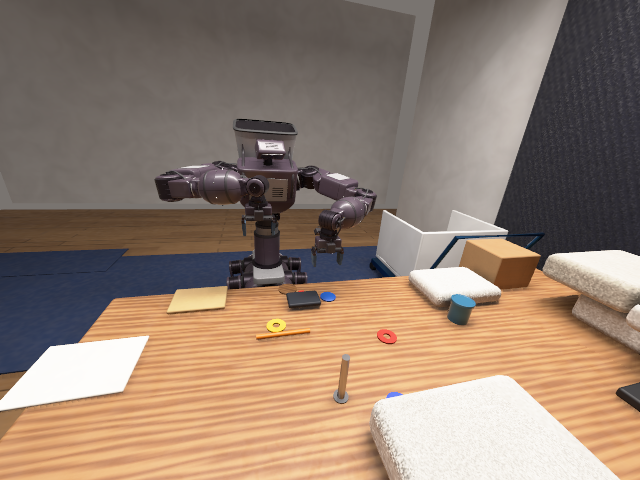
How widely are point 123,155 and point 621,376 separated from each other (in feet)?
19.838

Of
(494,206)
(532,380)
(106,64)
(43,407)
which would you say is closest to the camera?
(43,407)

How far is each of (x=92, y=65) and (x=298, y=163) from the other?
3.523 meters

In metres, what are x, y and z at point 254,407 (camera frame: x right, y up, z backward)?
(-0.162, -0.415, -0.641)

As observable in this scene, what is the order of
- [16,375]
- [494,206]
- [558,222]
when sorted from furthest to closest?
[494,206] > [558,222] > [16,375]

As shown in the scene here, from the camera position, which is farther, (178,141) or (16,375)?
(178,141)

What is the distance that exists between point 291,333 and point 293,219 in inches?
149.12

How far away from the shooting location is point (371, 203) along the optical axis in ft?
3.918

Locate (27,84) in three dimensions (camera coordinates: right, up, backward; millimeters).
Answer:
(-4401, 2340, -3889)

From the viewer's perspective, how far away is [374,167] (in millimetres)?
5749

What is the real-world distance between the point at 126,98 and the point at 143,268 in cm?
333.9

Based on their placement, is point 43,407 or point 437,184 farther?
point 437,184

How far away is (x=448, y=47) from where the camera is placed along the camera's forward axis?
132.47 inches

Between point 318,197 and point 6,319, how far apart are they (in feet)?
15.337

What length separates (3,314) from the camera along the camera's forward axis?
75.51 inches

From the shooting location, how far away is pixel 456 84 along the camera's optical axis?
128.20 inches

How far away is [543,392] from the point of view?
736 millimetres

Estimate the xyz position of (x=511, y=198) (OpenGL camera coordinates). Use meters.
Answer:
(1.863, 0.404, -2.515)

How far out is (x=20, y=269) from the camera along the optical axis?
8.128 ft

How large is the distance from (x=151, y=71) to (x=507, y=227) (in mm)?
5522

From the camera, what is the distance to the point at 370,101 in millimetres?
5201

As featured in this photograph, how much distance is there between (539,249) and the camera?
7.496 ft

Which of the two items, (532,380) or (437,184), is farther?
(437,184)
